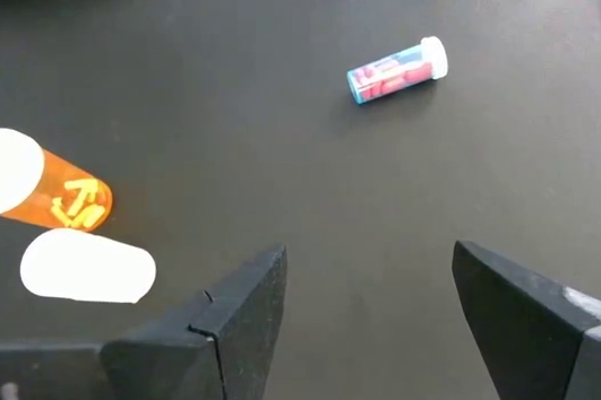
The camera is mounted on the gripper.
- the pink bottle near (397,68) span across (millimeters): 23
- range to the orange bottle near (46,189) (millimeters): 193
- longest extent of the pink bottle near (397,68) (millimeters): 66
